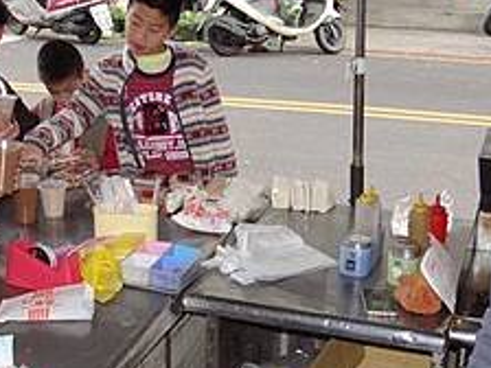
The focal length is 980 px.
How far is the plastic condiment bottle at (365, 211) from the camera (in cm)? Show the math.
Edges: (374, 187), (372, 240)
True span ≈ 16.8 cm
Span in pixels = sqrt((374 - 372)^2 + (240 - 187)^2) = 53 px
Distance = focal length * true span / span in pixels = 980 * 16.8 / 53 = 310.6 cm
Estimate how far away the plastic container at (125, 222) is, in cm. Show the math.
Edges: (93, 222), (158, 222)
True span ≈ 19.8 cm
Span in pixels = 158 - 93 = 65 px
Distance = focal length * true span / span in pixels = 980 * 19.8 / 65 = 298.5 cm
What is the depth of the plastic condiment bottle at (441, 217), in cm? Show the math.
Edges: (440, 192), (439, 242)
True span ≈ 14.8 cm
Span in pixels = sqrt((440 - 439)^2 + (242 - 192)^2) = 50 px
Distance = focal length * true span / span in pixels = 980 * 14.8 / 50 = 290.1 cm
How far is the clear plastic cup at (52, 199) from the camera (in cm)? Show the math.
Edges: (52, 178), (52, 219)
True span ≈ 13.8 cm
Span in pixels = 219 - 178 = 41 px
Distance = focal length * true span / span in pixels = 980 * 13.8 / 41 = 329.9 cm
